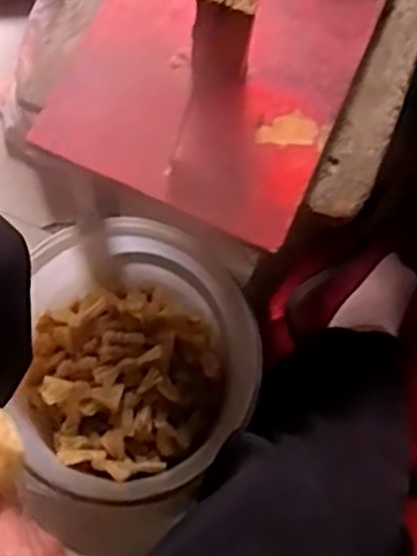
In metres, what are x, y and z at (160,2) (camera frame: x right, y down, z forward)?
(-0.031, -0.182, 0.479)

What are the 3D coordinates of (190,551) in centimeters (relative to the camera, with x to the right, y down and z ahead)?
(-1.1, 14.6, 42.4)

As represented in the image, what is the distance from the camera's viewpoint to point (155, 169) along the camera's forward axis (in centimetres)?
45.1

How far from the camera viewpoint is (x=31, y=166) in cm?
89.7

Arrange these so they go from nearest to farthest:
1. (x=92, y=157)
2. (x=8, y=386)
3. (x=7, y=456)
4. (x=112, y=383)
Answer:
(x=7, y=456) → (x=92, y=157) → (x=8, y=386) → (x=112, y=383)

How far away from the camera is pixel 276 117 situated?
46.2cm

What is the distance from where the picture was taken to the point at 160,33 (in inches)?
18.62

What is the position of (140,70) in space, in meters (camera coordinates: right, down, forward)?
(-0.043, -0.133, 0.467)

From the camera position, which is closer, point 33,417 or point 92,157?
point 92,157

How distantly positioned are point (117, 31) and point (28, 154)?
44.9 centimetres

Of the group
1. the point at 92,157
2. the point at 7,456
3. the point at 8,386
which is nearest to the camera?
the point at 7,456

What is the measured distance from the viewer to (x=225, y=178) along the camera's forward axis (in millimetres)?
453

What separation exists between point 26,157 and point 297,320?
0.374 m

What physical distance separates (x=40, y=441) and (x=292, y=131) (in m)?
0.424

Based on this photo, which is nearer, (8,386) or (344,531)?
(344,531)

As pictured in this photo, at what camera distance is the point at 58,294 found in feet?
2.562

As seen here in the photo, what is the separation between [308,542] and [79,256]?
40.8cm

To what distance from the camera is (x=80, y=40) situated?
0.475 metres

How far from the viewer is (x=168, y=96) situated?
0.463 meters

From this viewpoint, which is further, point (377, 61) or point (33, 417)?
point (33, 417)

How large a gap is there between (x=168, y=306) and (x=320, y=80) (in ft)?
1.274

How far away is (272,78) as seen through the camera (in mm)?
467

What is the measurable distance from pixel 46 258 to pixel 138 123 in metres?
0.269
